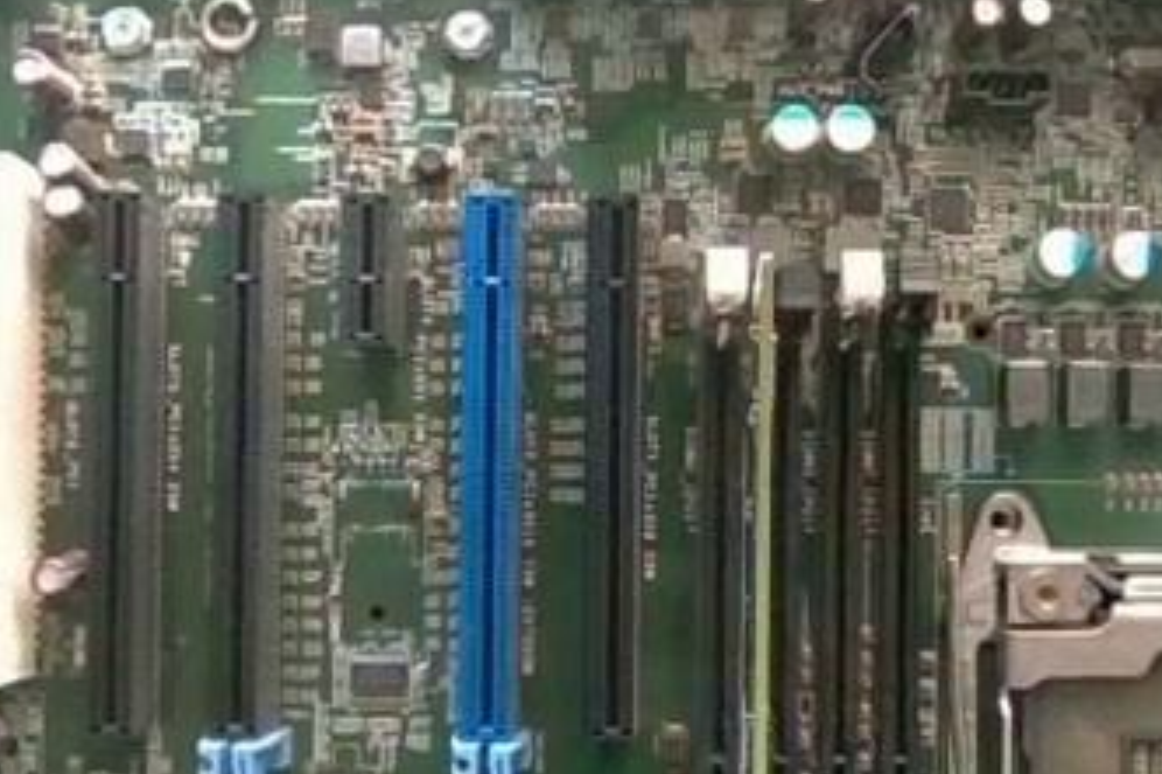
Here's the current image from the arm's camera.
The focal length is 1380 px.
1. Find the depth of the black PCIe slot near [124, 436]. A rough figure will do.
23 cm
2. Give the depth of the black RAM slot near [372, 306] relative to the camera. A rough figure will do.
23 cm
